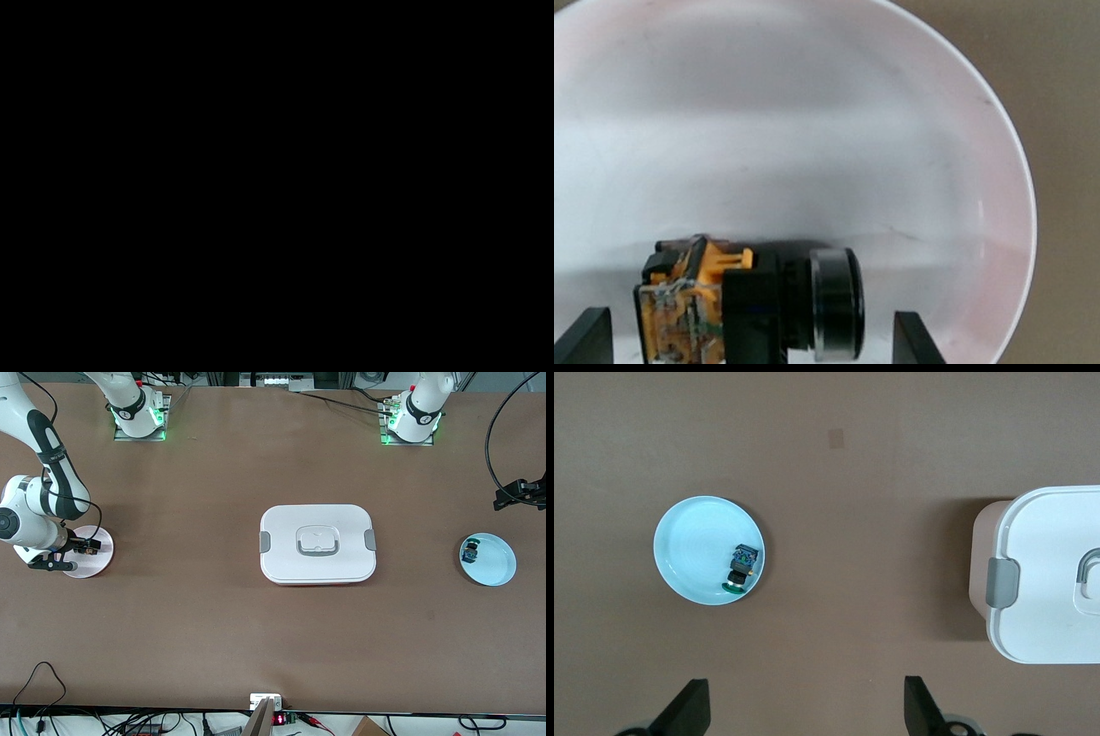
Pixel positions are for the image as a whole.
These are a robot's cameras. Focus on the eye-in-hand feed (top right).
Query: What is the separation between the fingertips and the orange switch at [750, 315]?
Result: 3.7 cm, roughly.
